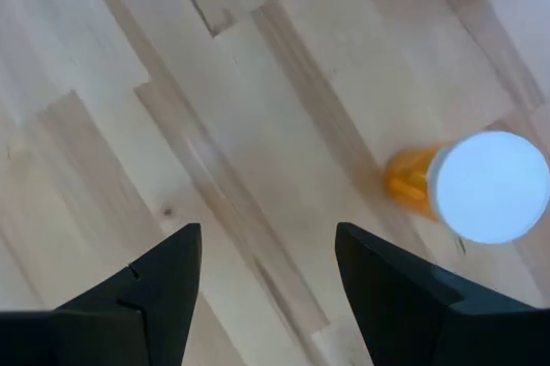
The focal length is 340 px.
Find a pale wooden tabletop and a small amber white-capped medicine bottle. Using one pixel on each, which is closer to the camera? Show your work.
Pale wooden tabletop: pixel (103, 135), depth ≈ 20.3 cm
Small amber white-capped medicine bottle: pixel (475, 186), depth ≈ 13.3 cm
Compare the depths: 13.3 < 20.3
Closer to the camera: small amber white-capped medicine bottle
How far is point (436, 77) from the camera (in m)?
0.191
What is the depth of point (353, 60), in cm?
19.3
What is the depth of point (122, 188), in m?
0.204
